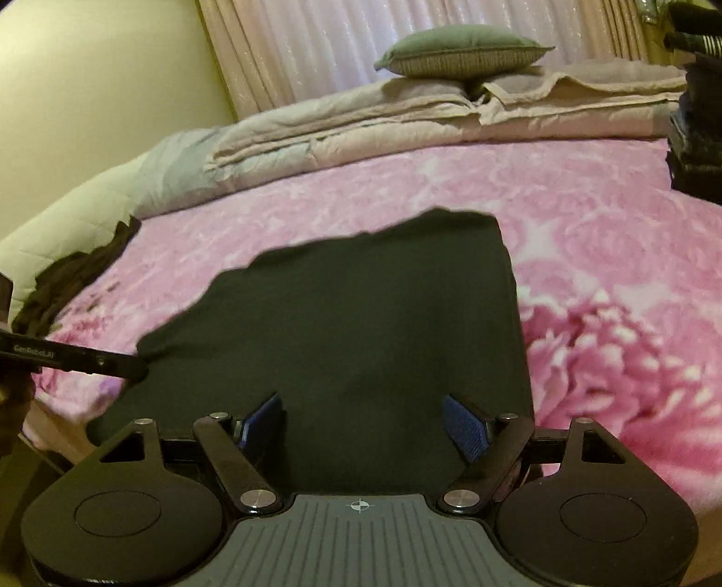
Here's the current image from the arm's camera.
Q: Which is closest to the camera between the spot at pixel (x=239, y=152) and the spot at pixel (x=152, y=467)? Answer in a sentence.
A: The spot at pixel (x=152, y=467) is closer.
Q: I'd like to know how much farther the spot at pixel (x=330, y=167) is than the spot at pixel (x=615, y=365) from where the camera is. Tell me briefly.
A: Roughly 61.4 cm farther from the camera.
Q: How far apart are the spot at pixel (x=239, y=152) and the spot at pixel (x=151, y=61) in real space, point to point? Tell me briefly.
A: About 129.3 cm, straight-line.
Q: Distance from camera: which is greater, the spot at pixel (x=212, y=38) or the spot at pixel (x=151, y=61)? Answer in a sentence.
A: The spot at pixel (x=212, y=38) is further.
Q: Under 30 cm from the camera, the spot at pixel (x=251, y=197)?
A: no
